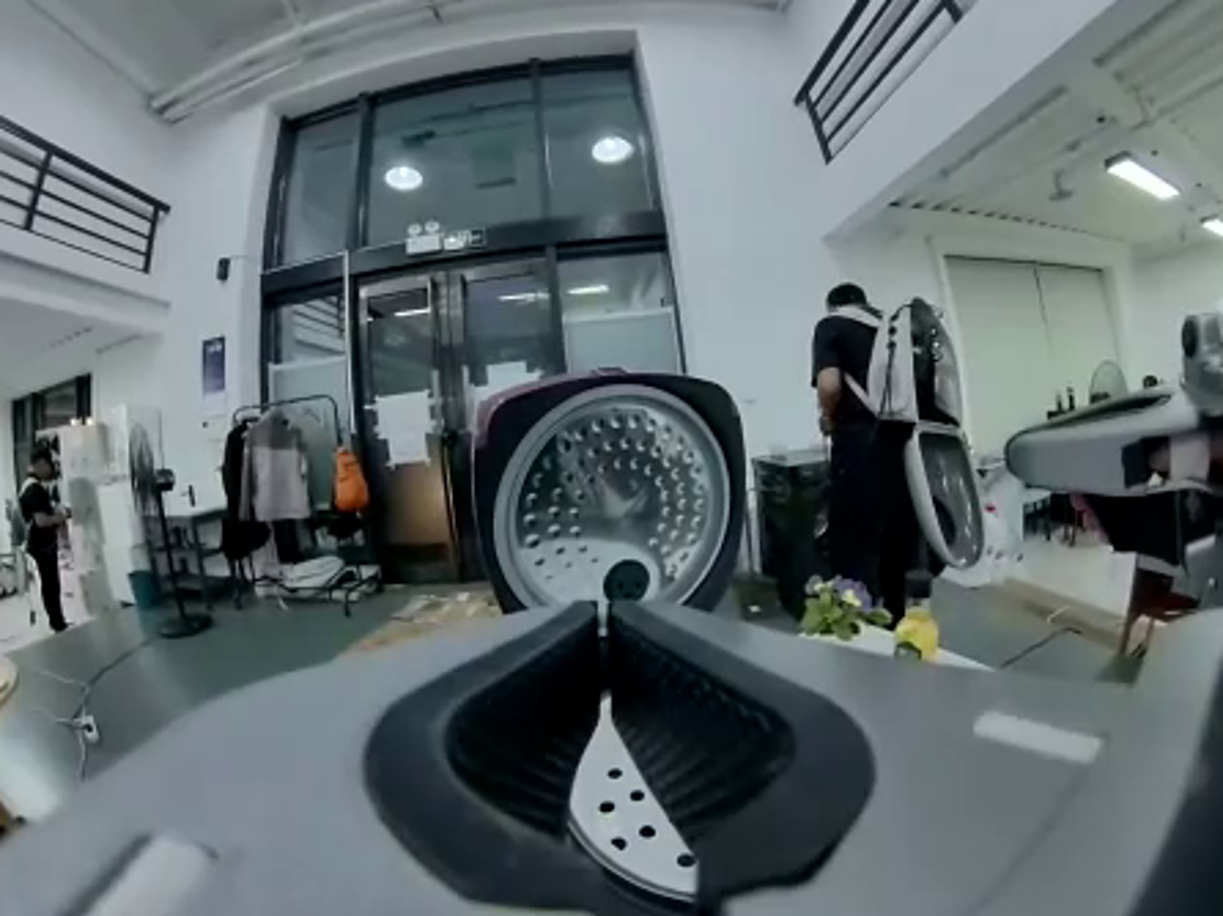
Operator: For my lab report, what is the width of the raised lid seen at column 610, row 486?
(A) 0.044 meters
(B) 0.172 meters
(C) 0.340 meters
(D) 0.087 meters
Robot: (B)
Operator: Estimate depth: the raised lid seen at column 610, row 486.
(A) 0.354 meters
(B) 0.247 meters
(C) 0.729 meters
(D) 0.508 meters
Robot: (A)
